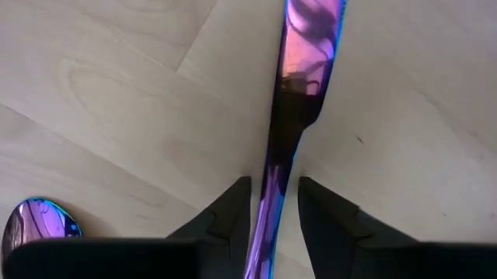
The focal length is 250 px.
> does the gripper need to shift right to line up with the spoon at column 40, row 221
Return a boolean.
False
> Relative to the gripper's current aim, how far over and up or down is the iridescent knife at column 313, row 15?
It needs 0.4 inches right and 2.6 inches up.
